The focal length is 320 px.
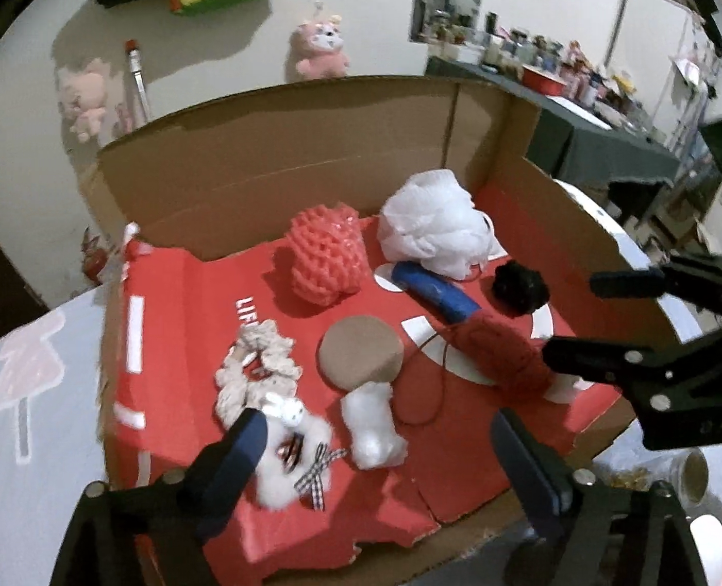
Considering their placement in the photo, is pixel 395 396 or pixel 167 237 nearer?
pixel 395 396

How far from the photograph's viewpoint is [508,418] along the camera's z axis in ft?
0.29

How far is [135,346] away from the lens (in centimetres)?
16.2

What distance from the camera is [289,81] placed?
2.843ft

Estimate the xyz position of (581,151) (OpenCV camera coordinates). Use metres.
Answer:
(0.557, -0.389, 0.613)

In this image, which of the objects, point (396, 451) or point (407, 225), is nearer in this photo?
point (396, 451)

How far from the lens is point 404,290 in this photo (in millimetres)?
242

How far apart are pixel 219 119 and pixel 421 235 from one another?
0.17 meters

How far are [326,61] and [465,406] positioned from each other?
1.01 meters

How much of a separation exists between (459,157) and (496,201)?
6.8 centimetres

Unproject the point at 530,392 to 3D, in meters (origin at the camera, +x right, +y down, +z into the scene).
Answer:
(0.108, 0.062, 0.173)

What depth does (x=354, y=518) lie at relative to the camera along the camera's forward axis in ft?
0.46

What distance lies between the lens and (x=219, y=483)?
2.70 inches

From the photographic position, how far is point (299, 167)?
0.23 metres

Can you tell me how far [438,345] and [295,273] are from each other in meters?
0.11

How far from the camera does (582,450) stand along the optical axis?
137mm

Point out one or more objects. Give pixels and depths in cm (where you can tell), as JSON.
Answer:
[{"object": "dark green table", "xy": [609, 144], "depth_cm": 62.9}, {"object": "red flattened cardboard box", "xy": [187, 298], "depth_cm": 21.2}, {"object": "black pompom", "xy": [519, 286], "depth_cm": 21.7}, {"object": "cream scrunchie", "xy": [256, 368], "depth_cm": 19.5}, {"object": "white mesh bath pouf", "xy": [432, 224]}, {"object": "pale printed tablecloth", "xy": [32, 391]}]

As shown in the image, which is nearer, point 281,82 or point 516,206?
point 516,206
